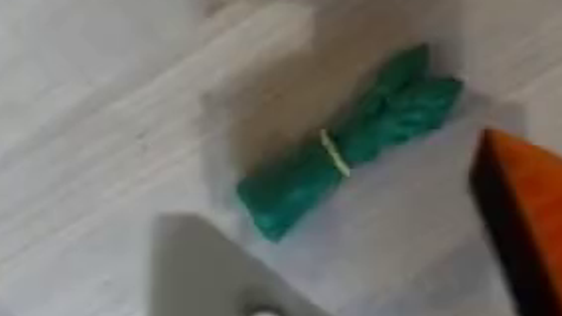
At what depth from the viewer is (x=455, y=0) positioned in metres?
0.30

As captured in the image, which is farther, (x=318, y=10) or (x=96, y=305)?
(x=96, y=305)

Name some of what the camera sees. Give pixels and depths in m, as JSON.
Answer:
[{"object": "vegetable", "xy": [350, 142], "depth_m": 0.286}]

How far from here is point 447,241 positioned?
1.049 feet

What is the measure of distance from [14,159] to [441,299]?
197mm

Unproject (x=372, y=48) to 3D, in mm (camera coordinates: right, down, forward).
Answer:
(37, -45, 301)

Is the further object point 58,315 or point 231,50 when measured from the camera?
point 58,315

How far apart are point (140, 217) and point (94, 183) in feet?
0.08

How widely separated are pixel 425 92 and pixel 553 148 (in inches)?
2.72

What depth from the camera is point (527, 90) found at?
0.31 metres

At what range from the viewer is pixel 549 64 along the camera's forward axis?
30.4 centimetres

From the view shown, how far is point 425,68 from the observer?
296 mm

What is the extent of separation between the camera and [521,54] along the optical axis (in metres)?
0.30

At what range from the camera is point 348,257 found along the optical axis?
1.053 ft

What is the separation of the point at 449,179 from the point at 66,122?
166 mm

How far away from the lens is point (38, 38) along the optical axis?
0.30m

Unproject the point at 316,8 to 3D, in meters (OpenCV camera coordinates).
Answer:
(0.014, -0.061, 0.297)
